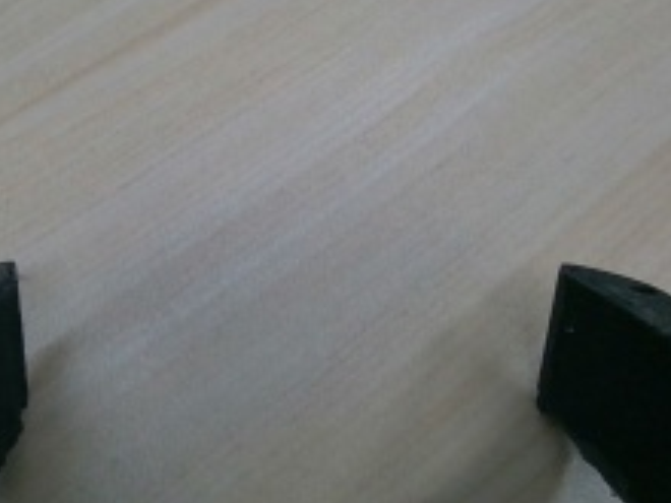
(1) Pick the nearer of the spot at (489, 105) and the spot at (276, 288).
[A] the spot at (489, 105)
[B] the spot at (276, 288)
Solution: [B] the spot at (276, 288)
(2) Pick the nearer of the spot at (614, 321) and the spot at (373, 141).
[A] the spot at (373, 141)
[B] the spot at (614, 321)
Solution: [B] the spot at (614, 321)
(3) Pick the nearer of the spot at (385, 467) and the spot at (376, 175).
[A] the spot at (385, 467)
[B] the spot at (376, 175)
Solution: [A] the spot at (385, 467)
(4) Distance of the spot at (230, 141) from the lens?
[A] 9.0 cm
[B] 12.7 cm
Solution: [B] 12.7 cm
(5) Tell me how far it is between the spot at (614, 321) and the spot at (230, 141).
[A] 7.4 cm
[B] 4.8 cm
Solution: [A] 7.4 cm
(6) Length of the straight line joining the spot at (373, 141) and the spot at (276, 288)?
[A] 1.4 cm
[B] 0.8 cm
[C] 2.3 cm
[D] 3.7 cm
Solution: [D] 3.7 cm
